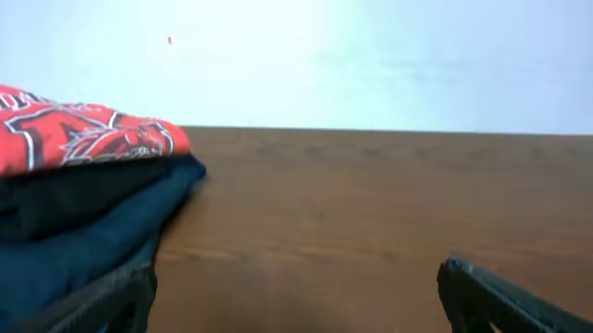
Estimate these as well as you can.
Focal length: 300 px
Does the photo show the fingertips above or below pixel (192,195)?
below
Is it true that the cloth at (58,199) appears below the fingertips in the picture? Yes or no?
no
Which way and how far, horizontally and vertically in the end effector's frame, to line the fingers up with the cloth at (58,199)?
20.3 centimeters to the left / 6.3 centimeters down
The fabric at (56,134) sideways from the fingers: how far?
20.4 centimeters to the left
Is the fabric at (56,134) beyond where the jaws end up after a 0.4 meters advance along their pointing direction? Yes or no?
no
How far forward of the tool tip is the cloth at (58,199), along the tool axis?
14.3 centimeters
